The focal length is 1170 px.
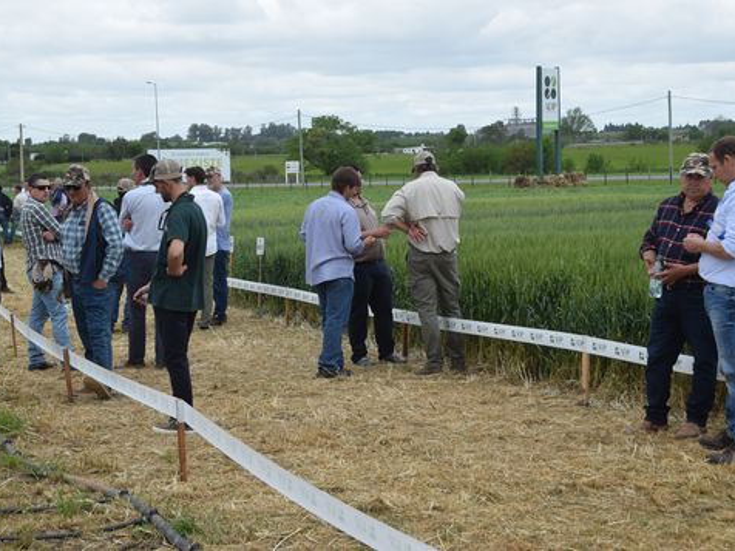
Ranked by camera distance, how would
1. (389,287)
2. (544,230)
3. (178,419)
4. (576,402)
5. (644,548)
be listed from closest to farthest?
(644,548), (178,419), (576,402), (389,287), (544,230)

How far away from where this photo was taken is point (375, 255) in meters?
10.9

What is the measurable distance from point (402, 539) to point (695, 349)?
3.72m

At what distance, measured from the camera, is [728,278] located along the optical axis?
694 cm

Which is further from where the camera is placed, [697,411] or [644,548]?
[697,411]

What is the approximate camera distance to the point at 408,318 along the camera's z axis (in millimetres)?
11172

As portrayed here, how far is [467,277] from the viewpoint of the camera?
11.2 m

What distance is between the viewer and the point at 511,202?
36.2 metres

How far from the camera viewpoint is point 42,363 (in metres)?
11.1

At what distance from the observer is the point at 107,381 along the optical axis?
8.16 meters

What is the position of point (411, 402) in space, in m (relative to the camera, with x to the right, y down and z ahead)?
(0.34, 0.98, 9.11)

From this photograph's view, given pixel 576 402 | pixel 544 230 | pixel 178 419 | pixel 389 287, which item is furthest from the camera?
pixel 544 230

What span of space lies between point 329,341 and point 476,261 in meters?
1.96

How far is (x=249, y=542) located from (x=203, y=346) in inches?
276

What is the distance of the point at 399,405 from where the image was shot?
8.99m

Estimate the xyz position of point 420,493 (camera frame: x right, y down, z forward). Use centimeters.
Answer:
(29, 119, 641)

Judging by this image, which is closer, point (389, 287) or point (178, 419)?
point (178, 419)

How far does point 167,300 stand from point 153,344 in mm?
4998

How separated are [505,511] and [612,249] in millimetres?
6821

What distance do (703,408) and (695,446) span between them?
0.34 meters

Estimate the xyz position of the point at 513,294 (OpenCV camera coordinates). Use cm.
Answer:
(132, 17, 1070)

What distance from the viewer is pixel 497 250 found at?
1254cm

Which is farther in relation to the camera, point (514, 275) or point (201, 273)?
point (514, 275)
